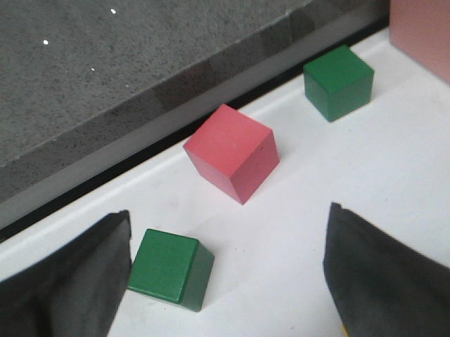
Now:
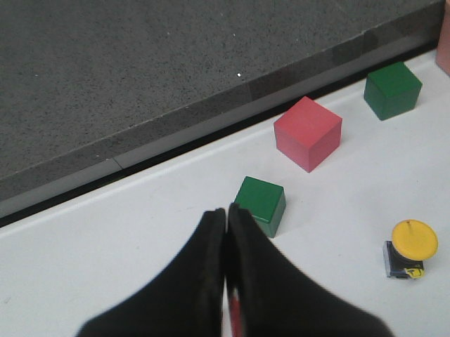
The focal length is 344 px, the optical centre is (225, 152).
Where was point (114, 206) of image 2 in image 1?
out of view
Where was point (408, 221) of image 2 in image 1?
hidden
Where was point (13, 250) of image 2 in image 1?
out of view
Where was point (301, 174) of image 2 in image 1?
[234, 208]
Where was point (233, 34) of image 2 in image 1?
[125, 33]
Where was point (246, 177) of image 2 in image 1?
[147, 231]
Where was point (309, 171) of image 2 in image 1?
[242, 203]
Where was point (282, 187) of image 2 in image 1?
[197, 240]
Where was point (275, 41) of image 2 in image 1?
[176, 35]
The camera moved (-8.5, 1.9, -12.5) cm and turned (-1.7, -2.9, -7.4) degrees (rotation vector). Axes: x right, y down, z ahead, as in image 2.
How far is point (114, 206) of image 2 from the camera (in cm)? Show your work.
Match in image 1: out of view, so can't triangulate
Depth by eye: about 49.8 cm
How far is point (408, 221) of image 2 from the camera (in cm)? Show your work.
Match in image 1: hidden, so can't triangulate
Depth by eye: about 33.0 cm
